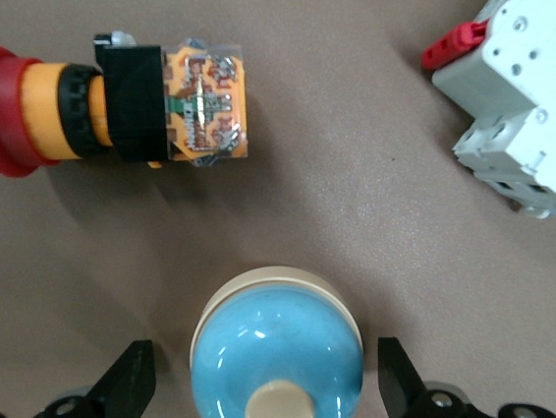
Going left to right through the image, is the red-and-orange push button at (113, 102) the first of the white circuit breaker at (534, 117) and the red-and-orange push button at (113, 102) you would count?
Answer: yes
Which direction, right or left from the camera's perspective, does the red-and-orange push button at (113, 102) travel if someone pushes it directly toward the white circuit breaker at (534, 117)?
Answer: right
